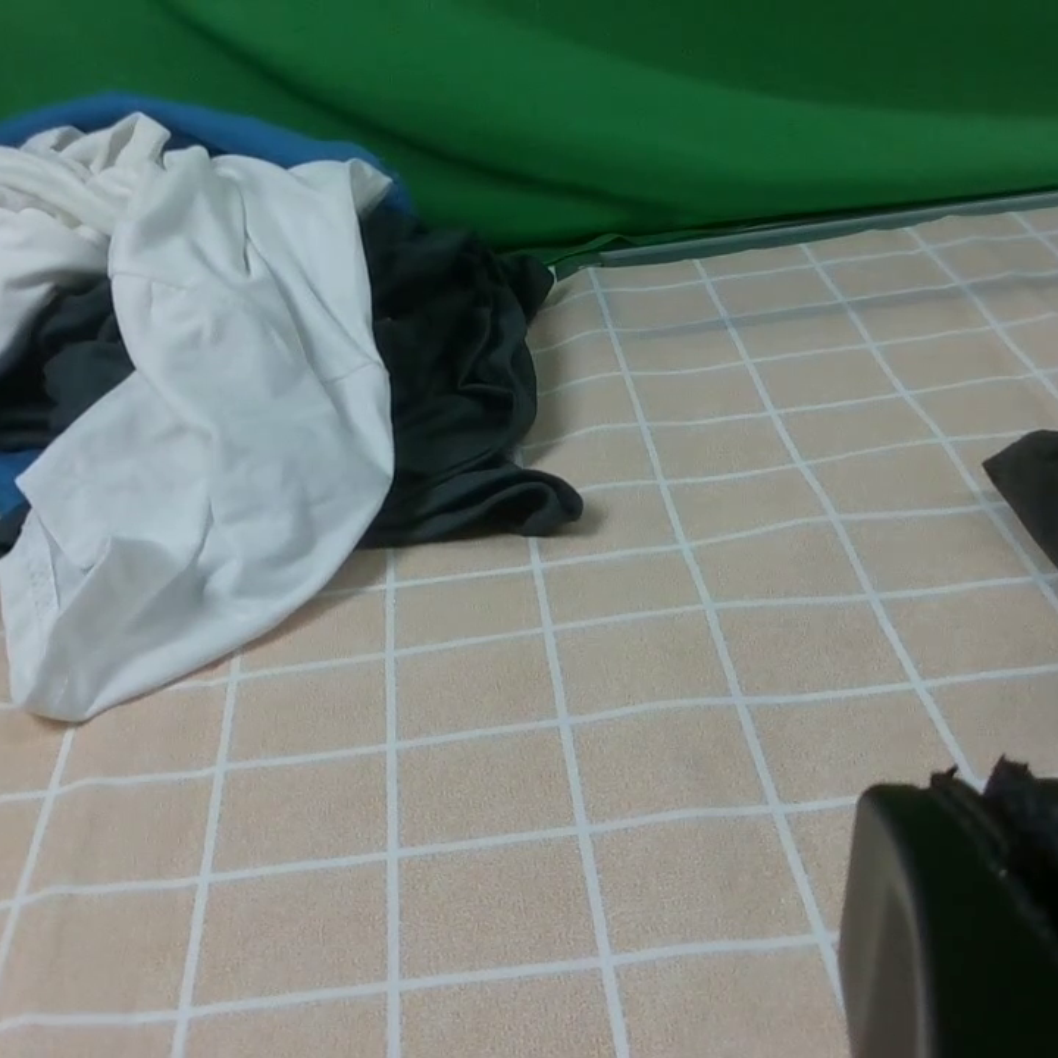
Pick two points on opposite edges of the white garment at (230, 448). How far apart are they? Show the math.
True span ≈ 10.4 cm
Edge pixels: (102, 399), (379, 506)
Span in pixels = √((379 - 102)² + (506 - 399)²) = 297 px
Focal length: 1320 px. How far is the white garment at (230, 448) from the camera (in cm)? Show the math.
Depth = focal length · true span / span in pixels = 1320 · 10.4 / 297 = 46.2 cm
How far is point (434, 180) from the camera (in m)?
0.62
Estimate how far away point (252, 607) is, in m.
0.41
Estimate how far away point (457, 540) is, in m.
0.44
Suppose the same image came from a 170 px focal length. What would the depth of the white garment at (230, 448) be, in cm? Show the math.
Depth = focal length · true span / span in pixels = 170 · 10.4 / 297 = 6.0 cm
